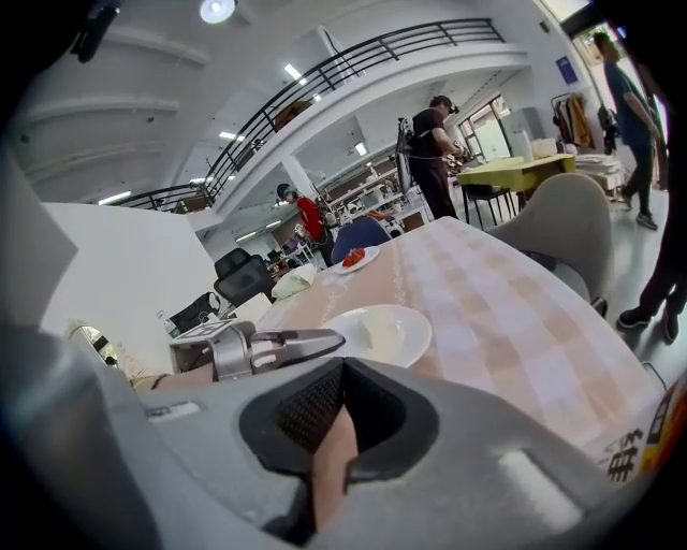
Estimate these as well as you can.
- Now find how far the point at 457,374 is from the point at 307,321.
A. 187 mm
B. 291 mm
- B. 291 mm
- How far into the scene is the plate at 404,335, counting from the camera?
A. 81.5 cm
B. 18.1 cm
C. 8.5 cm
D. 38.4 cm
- B. 18.1 cm
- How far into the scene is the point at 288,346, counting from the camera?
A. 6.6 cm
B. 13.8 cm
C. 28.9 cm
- B. 13.8 cm
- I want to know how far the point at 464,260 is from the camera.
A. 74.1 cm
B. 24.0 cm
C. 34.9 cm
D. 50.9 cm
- B. 24.0 cm
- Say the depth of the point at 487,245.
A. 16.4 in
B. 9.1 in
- B. 9.1 in
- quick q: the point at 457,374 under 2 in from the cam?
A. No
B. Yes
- A. No
